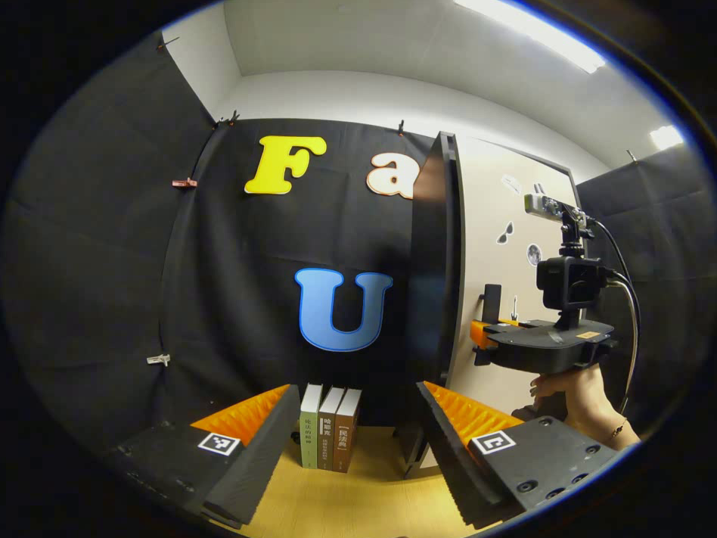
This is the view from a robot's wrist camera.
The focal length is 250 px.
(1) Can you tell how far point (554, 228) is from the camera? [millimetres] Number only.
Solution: 400
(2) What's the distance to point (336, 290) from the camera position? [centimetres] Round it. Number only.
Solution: 82
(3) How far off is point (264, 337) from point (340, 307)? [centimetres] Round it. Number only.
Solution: 29
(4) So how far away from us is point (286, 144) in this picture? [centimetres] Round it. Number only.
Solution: 86
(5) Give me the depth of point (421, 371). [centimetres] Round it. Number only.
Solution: 47
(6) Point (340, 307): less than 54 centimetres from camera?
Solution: No
